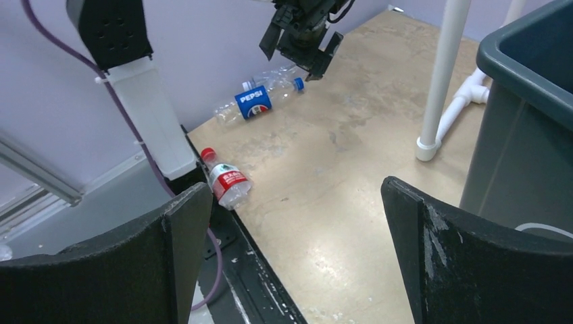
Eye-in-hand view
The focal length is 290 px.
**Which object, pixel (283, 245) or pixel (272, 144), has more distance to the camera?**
pixel (272, 144)

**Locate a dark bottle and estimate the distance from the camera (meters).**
not in this picture

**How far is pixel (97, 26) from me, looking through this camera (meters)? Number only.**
0.294

